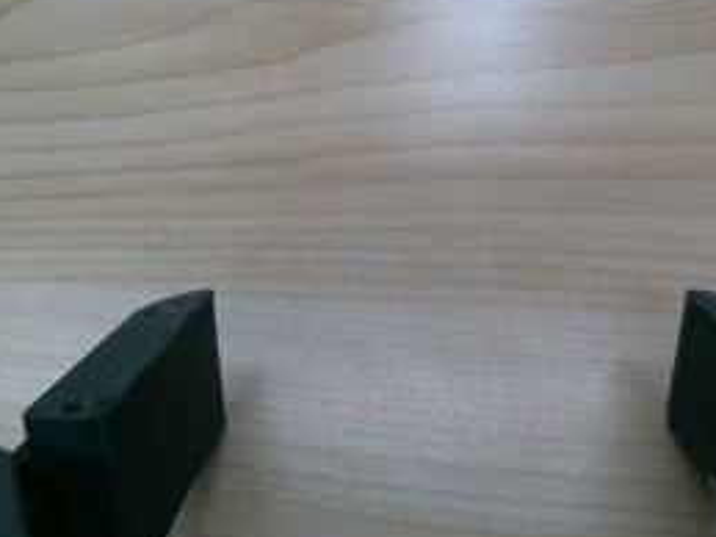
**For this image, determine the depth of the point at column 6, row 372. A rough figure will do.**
About 111 mm.

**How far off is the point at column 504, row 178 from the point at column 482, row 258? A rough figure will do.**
Looks like 21 mm.

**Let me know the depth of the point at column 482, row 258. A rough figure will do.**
Estimated at 118 mm.

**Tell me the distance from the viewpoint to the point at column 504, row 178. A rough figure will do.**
Close to 128 mm.

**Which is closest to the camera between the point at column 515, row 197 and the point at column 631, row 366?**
the point at column 631, row 366

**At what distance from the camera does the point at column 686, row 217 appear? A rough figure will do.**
Depth: 120 mm.

